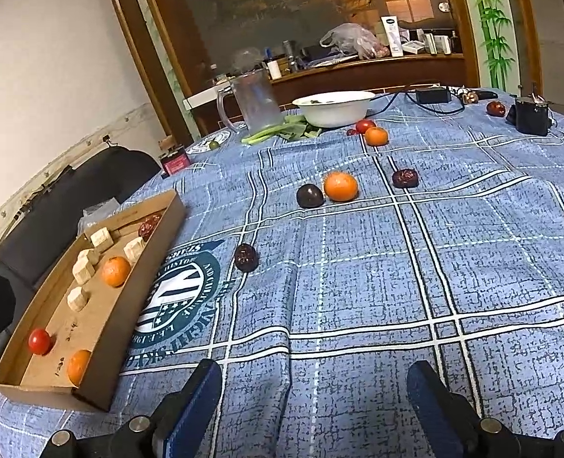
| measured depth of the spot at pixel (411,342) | 15 cm |
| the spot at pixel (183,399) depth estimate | 8 cm |
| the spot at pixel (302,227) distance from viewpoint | 28 cm |
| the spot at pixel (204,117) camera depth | 139 cm |
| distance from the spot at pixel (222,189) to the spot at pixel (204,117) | 113 cm |
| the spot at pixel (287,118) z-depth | 62 cm |
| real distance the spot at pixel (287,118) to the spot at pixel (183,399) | 62 cm |
